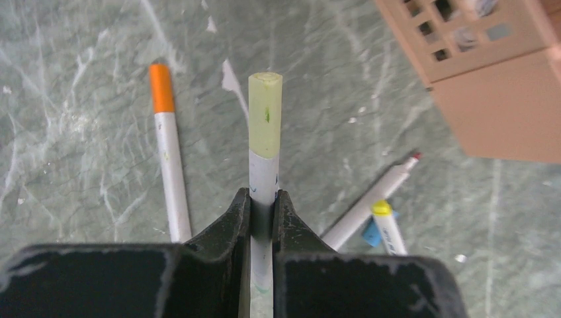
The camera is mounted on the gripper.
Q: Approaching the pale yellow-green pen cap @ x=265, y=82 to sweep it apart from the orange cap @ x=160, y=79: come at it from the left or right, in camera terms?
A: left
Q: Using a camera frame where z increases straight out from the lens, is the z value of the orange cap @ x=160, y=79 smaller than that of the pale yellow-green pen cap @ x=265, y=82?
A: no
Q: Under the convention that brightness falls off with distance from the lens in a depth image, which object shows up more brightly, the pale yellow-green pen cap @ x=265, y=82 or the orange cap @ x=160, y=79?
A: the pale yellow-green pen cap
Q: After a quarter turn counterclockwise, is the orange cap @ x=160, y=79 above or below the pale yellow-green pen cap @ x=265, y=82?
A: below
